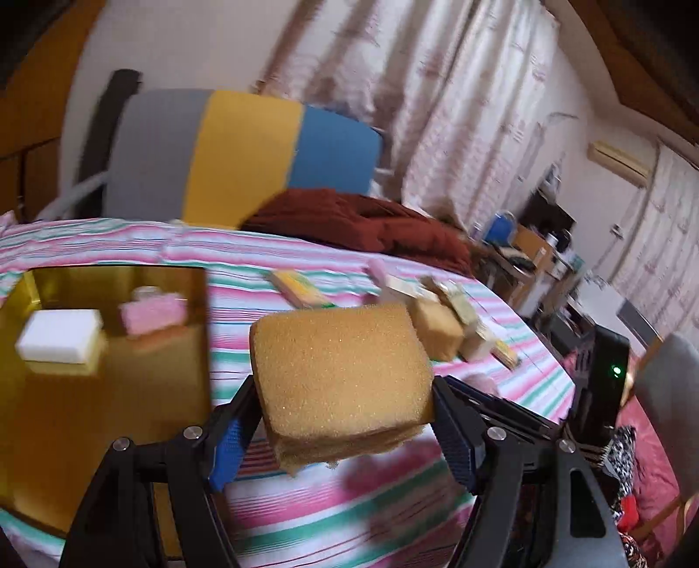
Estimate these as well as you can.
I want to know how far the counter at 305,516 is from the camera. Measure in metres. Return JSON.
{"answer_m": 0.153}
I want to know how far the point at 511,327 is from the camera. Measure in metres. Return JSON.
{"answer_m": 0.587}
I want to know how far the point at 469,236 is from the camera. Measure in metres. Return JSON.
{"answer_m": 1.295}
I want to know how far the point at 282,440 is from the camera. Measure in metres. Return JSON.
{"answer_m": 0.086}
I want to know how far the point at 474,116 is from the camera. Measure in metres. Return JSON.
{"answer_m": 1.042}
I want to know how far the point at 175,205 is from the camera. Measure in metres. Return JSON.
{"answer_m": 0.803}
